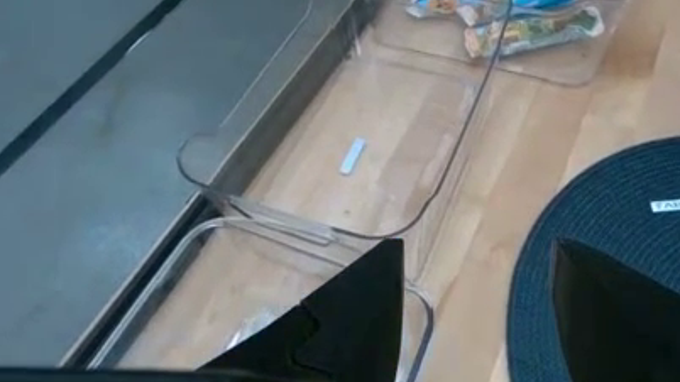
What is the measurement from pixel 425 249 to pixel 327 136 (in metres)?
0.146

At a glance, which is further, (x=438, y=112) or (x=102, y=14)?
(x=102, y=14)

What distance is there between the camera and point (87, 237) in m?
1.590

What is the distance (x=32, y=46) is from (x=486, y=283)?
7.131ft

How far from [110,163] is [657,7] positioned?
156.9 centimetres

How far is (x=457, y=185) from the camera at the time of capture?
1.486 ft

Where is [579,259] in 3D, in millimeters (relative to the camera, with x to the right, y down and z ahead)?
(40, 12, 88)

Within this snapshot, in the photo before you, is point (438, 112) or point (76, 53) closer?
point (438, 112)

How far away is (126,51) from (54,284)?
0.887 m

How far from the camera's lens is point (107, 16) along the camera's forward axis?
215.7 cm

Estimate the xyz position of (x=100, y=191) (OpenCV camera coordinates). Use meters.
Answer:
(-0.679, 0.000, 1.673)

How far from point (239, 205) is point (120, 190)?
132.1 cm

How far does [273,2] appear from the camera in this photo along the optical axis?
6.761ft

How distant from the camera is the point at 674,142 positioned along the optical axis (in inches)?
17.42

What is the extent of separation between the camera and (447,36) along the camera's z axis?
557 millimetres

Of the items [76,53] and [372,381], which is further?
[76,53]

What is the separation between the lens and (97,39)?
2076 mm

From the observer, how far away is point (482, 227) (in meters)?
0.427

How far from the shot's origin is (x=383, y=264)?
3.63 inches

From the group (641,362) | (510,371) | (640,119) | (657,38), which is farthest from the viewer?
(657,38)

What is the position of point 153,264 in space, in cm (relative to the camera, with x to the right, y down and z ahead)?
(-14.0, 5.6, 44.1)

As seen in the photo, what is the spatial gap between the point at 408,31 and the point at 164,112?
140.0cm

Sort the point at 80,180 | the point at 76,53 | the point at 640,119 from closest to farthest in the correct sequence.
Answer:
1. the point at 640,119
2. the point at 80,180
3. the point at 76,53
